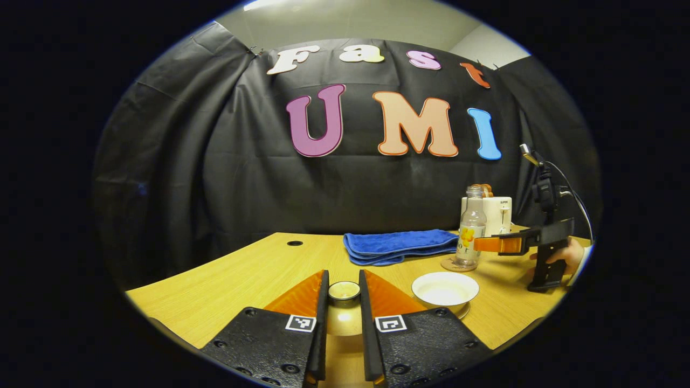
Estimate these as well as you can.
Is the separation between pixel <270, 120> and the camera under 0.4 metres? no
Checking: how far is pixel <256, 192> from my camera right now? about 0.631 metres
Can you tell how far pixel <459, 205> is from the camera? about 0.584 metres
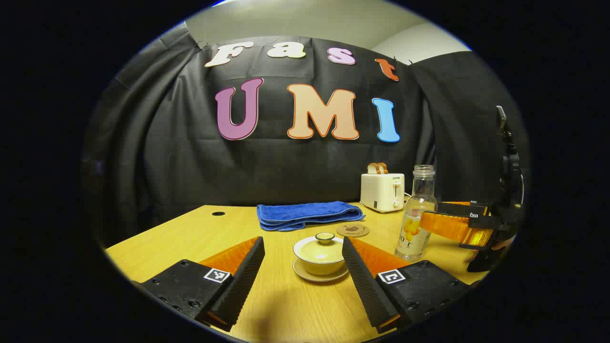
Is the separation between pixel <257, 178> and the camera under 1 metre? yes
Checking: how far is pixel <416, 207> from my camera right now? about 0.175 metres
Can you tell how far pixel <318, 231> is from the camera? about 0.381 metres
